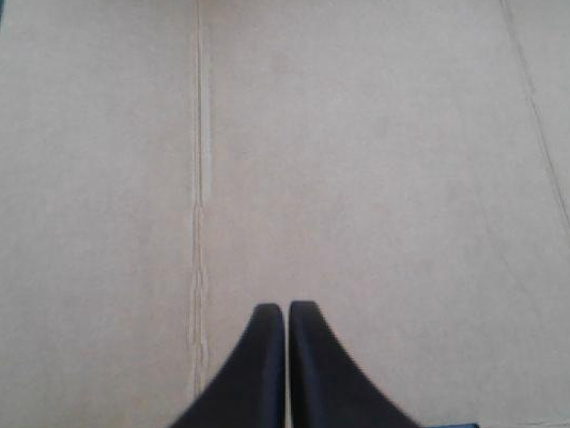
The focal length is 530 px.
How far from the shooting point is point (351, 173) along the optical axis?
0.901 feet

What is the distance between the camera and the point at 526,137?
28.2 centimetres

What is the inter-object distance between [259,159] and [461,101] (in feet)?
0.380

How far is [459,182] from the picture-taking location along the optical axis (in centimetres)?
27.3

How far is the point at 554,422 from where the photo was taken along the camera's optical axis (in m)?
0.233

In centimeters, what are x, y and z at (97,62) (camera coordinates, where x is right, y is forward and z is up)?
(-10.6, 30.0, 8.6)

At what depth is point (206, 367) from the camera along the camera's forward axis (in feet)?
0.787

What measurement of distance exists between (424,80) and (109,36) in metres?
0.182

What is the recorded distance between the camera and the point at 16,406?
0.768ft

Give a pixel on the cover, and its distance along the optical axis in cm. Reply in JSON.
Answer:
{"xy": [93, 186], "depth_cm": 27.2}

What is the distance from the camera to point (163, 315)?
0.815ft

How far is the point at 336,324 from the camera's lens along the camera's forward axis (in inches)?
9.72

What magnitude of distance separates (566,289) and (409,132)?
10.8 cm

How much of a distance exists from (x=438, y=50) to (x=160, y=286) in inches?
7.93

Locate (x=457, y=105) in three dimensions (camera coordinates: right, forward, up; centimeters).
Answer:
(9.4, 29.0, 6.0)
